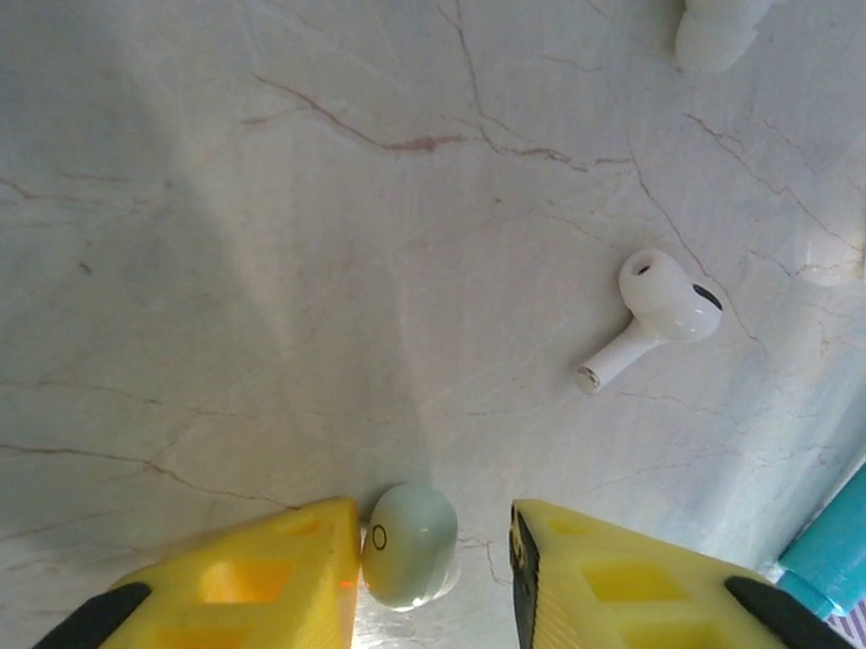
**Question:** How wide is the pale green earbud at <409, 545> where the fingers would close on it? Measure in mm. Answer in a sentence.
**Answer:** The width across the pale green earbud at <409, 545> works out to 16 mm.

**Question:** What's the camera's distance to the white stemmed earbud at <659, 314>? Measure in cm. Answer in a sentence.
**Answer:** The estimated depth of the white stemmed earbud at <659, 314> from the camera is 10.5 cm.

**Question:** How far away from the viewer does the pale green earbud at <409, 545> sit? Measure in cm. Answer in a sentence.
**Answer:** The camera is separated from the pale green earbud at <409, 545> by 8.6 cm.

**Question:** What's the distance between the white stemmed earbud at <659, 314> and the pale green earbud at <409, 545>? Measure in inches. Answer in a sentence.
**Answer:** The white stemmed earbud at <659, 314> and the pale green earbud at <409, 545> sit about 2.6 in from each other.

